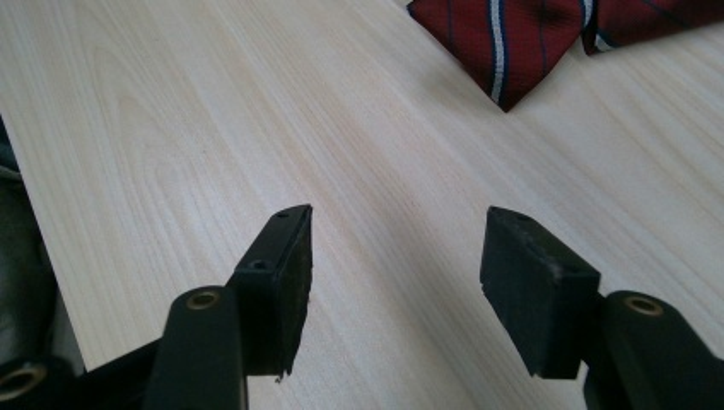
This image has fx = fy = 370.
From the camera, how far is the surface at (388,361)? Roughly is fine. 6 in from the camera.
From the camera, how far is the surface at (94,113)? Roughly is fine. 8 in from the camera.
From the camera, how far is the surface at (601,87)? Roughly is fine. 6 in from the camera.
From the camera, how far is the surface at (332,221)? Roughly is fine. 6 in from the camera.
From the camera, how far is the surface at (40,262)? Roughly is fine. 10 in from the camera.
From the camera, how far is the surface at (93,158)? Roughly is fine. 8 in from the camera.
